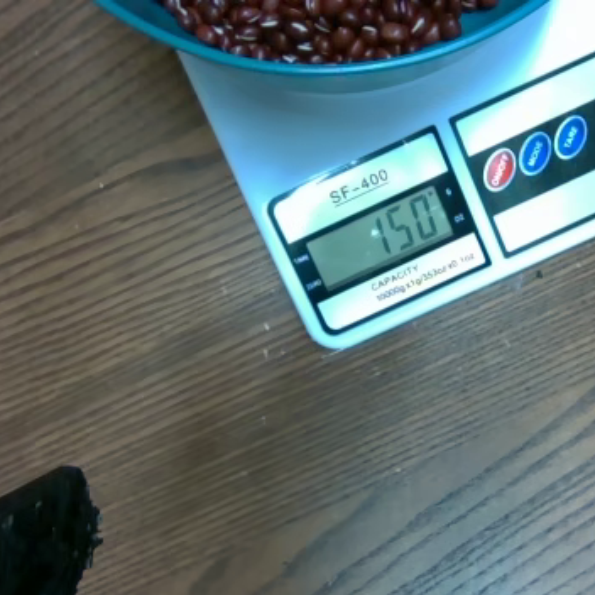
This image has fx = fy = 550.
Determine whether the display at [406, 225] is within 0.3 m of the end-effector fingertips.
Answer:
yes
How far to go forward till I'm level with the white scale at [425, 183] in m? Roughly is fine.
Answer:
0.13 m
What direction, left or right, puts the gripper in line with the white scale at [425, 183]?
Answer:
right
